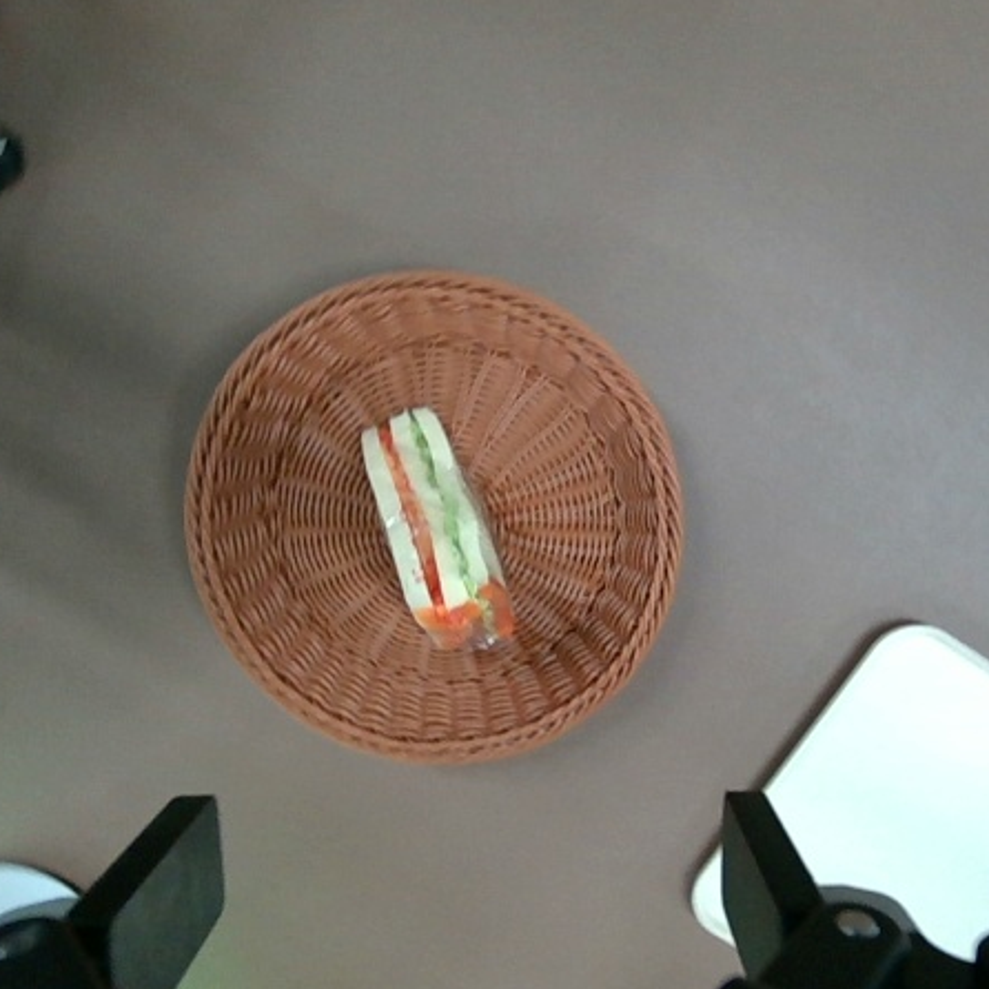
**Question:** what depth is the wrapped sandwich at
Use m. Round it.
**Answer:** 0.44

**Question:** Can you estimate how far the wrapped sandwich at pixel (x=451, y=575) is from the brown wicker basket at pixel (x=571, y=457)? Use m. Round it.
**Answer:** 0.13

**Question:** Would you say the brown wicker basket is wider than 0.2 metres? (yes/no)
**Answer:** yes

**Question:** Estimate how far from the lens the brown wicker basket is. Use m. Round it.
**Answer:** 0.54

